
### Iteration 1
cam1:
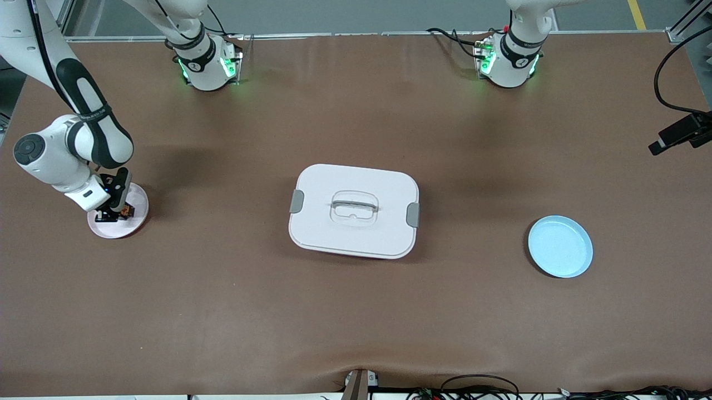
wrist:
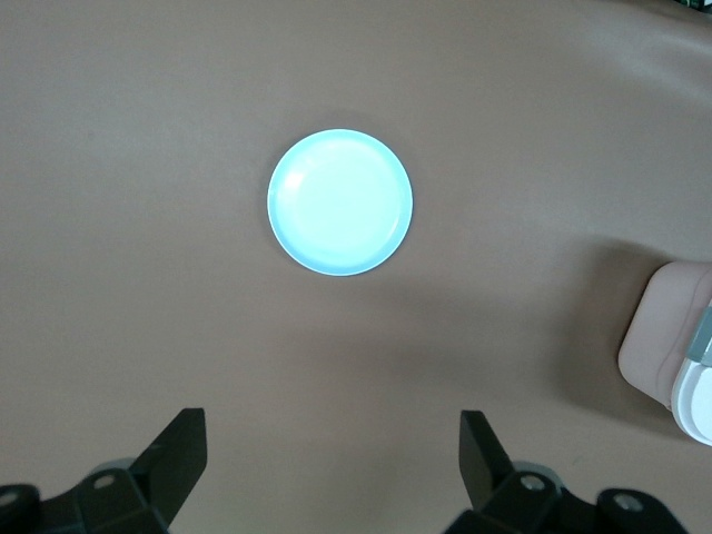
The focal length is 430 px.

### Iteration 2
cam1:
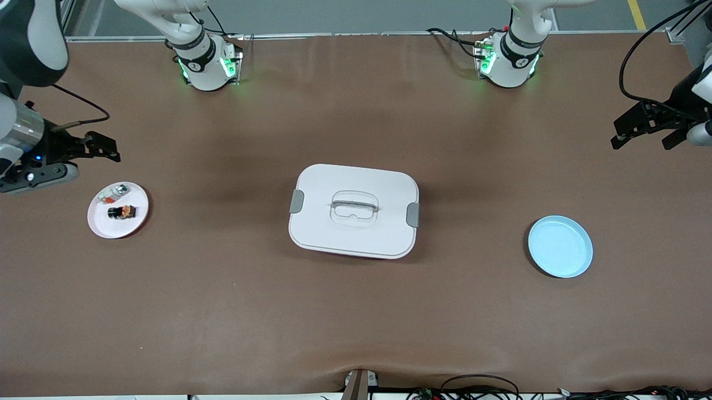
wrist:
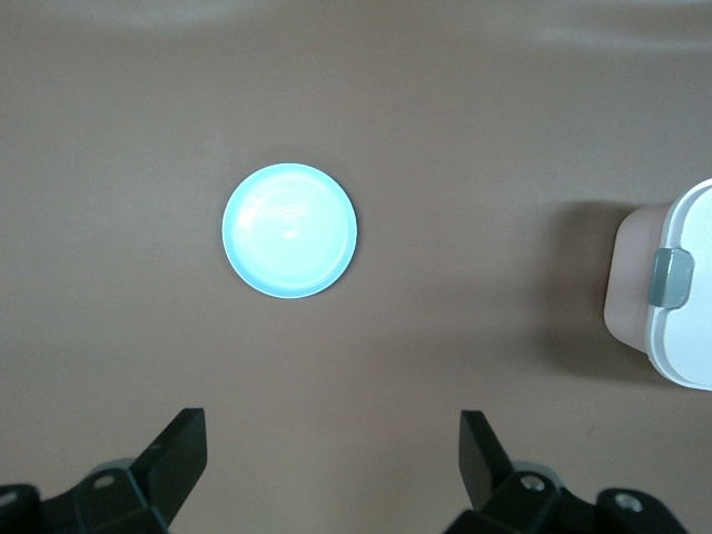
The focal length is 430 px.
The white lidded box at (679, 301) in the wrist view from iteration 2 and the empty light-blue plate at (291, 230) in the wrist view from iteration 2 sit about 18.7 inches from each other.
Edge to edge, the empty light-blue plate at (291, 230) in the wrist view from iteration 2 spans 7.4 inches.
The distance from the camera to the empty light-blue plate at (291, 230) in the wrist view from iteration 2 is 23.8 inches.
